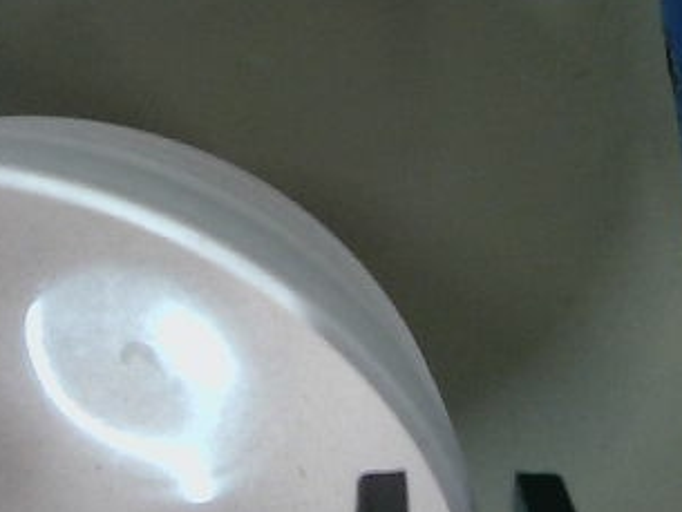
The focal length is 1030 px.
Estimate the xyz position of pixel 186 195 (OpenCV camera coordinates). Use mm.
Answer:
(-24, -9, 162)

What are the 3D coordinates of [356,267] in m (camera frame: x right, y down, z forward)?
(0.003, 0.002, 0.194)

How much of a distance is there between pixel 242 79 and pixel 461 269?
5.7cm

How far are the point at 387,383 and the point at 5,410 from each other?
110 mm

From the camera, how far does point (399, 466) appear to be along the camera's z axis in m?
0.196

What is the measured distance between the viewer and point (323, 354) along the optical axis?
205 mm

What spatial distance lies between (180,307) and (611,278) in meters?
0.086

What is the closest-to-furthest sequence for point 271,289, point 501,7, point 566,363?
1. point 271,289
2. point 501,7
3. point 566,363

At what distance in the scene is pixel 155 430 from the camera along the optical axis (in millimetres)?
227

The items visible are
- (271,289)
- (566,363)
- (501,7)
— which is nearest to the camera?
(271,289)

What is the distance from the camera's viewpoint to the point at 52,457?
0.228 meters

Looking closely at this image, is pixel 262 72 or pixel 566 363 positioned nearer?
pixel 262 72

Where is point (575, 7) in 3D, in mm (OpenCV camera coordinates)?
(42, -44, 178)

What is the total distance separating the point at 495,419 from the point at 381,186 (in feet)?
0.191

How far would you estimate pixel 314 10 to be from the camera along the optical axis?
7.27 inches

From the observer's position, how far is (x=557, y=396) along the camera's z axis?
0.217 metres

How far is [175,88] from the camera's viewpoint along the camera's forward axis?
195mm

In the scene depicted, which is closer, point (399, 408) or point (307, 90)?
point (399, 408)

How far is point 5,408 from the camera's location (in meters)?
0.226

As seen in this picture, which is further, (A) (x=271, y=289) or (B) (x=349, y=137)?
(B) (x=349, y=137)

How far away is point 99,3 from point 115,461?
0.099 m

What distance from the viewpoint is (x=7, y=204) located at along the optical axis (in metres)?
0.201

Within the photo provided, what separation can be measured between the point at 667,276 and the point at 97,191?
0.112m
